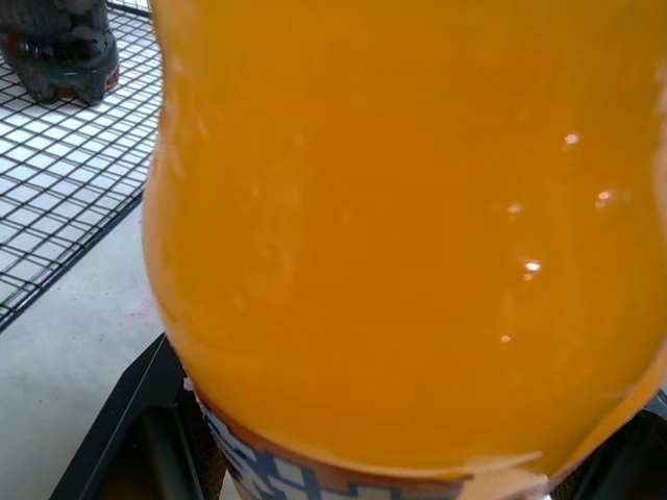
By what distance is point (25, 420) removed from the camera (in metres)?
0.129

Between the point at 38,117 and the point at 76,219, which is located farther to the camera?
the point at 38,117

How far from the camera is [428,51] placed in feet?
0.171

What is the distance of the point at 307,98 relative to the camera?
0.204 ft

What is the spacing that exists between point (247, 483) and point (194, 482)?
13 millimetres

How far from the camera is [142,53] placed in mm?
326

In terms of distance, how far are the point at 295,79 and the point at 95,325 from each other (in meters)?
0.139

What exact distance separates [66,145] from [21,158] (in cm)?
2.3

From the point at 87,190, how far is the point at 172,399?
188 millimetres

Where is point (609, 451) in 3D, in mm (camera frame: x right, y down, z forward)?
(42, 31, 62)

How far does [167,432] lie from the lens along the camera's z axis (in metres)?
0.063

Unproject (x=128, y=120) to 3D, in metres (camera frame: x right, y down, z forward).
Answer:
(-0.130, -0.084, 0.260)

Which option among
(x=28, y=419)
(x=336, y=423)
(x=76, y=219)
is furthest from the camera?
(x=76, y=219)

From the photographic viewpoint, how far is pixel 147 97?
0.282 m

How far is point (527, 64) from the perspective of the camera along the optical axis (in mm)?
55

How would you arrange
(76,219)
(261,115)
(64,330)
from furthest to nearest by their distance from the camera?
(76,219), (64,330), (261,115)

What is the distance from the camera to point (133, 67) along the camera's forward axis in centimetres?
30.8

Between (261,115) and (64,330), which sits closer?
(261,115)

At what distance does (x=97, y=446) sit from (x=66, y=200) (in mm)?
185

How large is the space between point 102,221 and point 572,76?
202 mm

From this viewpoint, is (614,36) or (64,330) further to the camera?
(64,330)

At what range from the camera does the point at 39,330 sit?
5.98 inches

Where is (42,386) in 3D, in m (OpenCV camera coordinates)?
(-0.098, 0.046, 0.137)
